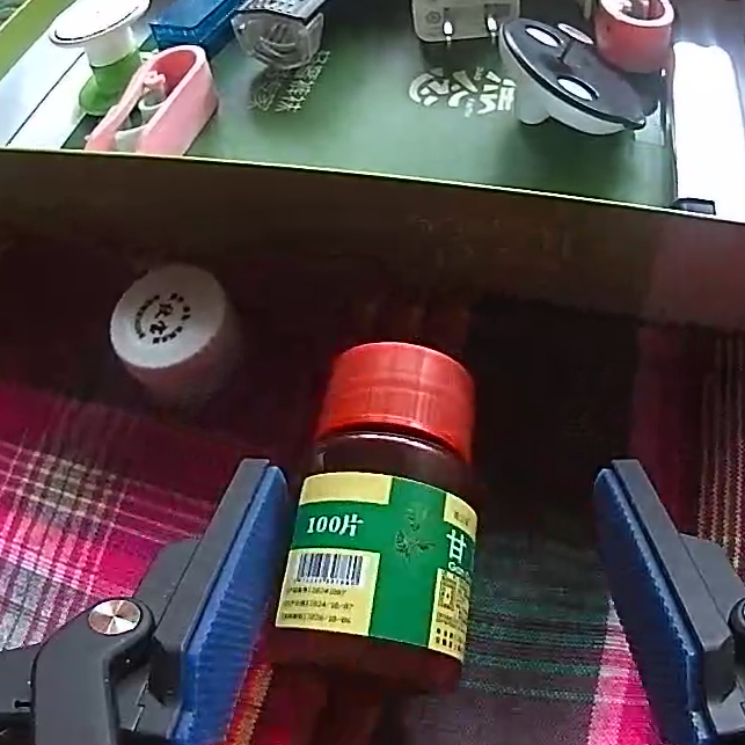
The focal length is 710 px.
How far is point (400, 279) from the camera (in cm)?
16.1
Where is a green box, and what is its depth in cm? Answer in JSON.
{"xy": [550, 213], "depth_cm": 13.2}
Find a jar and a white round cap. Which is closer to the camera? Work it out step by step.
Jar: at (382, 542), depth ≈ 9.8 cm
White round cap: at (177, 322), depth ≈ 14.1 cm
Comparison: 9.8 < 14.1
Closer to the camera: jar
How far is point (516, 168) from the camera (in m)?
0.18
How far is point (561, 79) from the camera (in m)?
0.17
